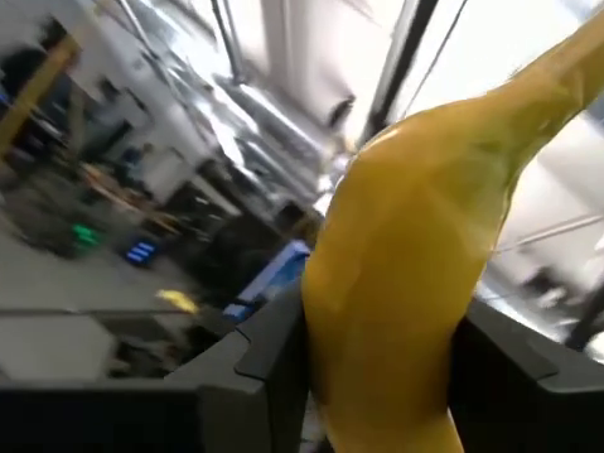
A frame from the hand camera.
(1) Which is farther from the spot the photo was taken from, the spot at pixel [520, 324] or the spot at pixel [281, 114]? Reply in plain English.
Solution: Between the spot at pixel [520, 324] and the spot at pixel [281, 114], the more distant from the lens is the spot at pixel [281, 114].
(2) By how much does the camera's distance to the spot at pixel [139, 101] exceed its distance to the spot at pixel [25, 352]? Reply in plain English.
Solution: Along the optical axis, the spot at pixel [139, 101] is offset behind the spot at pixel [25, 352] by 209 centimetres.
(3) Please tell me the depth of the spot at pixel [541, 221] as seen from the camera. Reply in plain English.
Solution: The estimated depth of the spot at pixel [541, 221] from the camera is 302 centimetres.
